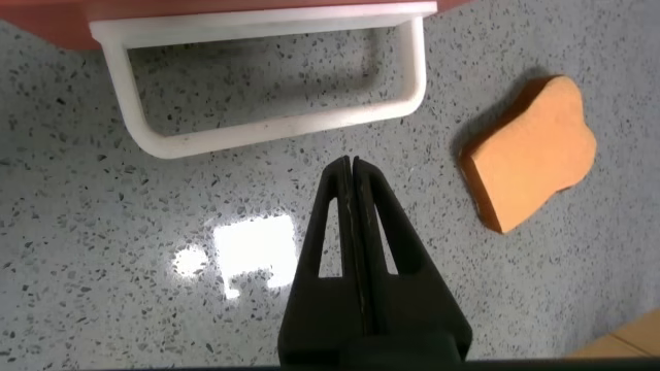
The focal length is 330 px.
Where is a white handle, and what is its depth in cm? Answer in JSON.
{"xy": [125, 34], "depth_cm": 12.0}
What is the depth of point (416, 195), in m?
0.248
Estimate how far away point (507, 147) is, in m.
0.243
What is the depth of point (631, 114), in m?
0.327
